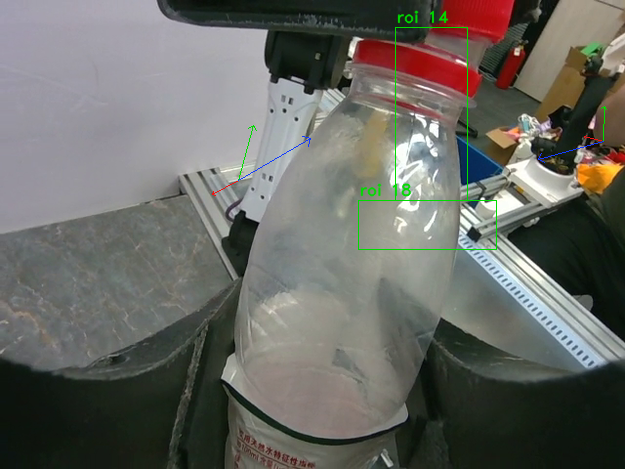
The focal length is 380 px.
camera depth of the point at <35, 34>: 52.8 centimetres
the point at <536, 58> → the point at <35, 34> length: 409.3 centimetres
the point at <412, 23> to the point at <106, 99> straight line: 69.9 centimetres
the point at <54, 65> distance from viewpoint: 56.4 centimetres
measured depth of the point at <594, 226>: 93.9 centimetres
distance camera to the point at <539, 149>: 94.3 centimetres
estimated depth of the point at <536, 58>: 352.3 centimetres
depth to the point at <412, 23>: 7.2 centimetres
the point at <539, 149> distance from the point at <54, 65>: 101.9 centimetres
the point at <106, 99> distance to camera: 63.3 centimetres
